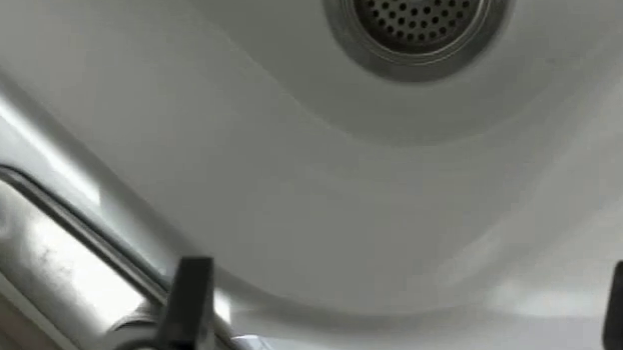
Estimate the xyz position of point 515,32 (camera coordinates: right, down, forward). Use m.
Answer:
(0.121, -0.085, 0.450)

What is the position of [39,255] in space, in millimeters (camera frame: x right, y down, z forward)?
(-136, 40, 357)

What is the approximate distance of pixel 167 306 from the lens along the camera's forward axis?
13.2 centimetres

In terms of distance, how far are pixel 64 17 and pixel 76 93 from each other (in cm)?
5.4

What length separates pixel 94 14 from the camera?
0.41 meters

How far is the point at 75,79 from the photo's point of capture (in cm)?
37.4

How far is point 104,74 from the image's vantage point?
0.39 meters

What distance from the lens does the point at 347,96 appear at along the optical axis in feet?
1.60

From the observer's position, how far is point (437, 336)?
1.060ft

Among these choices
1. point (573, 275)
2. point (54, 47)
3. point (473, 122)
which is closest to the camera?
point (573, 275)

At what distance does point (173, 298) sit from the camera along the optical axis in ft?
0.44

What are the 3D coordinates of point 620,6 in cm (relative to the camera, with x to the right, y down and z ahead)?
(17.0, -9.3, 42.2)

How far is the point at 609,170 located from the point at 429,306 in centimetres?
9.5

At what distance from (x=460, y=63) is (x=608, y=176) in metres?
0.17

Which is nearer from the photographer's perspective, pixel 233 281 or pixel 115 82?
pixel 233 281

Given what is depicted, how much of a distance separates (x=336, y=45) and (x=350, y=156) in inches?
2.86

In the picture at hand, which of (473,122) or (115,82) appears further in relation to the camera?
(473,122)

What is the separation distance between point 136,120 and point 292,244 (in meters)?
0.11

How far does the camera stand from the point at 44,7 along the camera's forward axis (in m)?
0.39

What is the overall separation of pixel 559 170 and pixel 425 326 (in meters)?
0.10

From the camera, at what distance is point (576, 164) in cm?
34.9

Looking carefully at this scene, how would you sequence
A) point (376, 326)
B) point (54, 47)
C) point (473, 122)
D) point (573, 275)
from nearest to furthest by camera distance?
point (573, 275), point (376, 326), point (54, 47), point (473, 122)

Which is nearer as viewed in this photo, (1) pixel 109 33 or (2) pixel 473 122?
(1) pixel 109 33
